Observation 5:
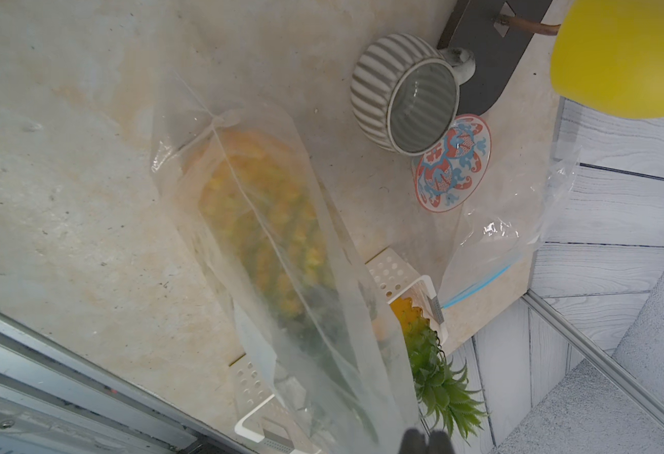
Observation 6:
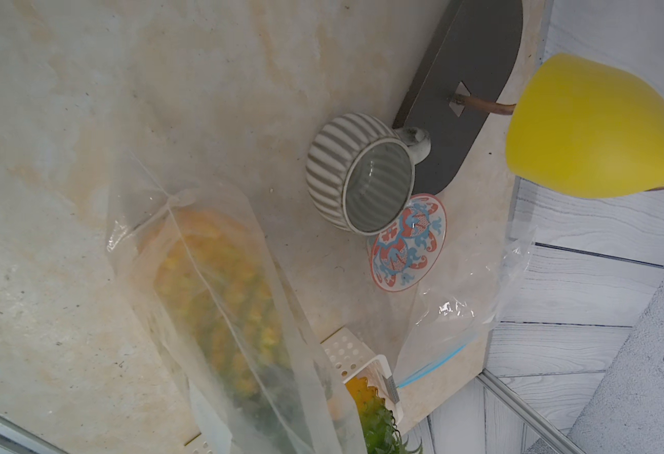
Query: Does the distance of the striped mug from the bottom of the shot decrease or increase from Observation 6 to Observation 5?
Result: Increase
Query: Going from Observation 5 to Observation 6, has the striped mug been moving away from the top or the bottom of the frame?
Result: The top
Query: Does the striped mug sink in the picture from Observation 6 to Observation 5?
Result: No
